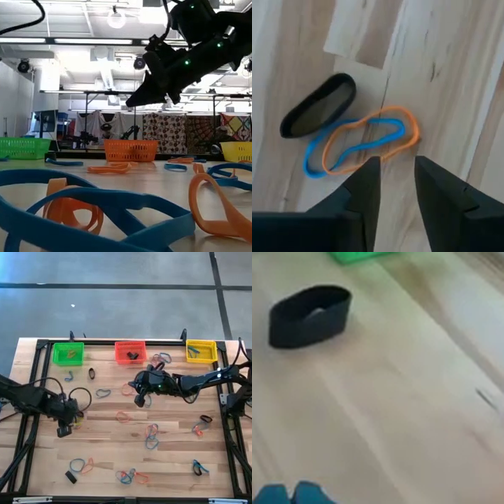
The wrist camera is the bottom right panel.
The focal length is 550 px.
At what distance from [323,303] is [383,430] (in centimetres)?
9.5

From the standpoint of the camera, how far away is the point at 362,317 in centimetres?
35.7

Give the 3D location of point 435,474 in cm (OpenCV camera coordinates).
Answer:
(2.6, 4.7, 27.6)

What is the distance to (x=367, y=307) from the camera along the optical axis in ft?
1.198

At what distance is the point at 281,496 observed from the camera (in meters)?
0.094

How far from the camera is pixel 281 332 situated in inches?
12.44

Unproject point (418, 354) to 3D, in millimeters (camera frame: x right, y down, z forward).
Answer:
(21, -13, 339)

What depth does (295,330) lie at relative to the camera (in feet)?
1.039

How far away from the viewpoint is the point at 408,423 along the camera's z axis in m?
0.297

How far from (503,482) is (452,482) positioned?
0.024 m

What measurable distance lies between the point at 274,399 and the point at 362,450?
55 millimetres

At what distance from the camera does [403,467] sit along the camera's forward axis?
276mm

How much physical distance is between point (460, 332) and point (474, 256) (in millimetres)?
90

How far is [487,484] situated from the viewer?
0.909 feet

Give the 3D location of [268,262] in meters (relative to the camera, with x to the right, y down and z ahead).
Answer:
(-0.078, -0.082, 0.388)

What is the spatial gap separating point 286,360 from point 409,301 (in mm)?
100

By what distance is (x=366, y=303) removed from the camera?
0.368 m

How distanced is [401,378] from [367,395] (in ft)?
0.082
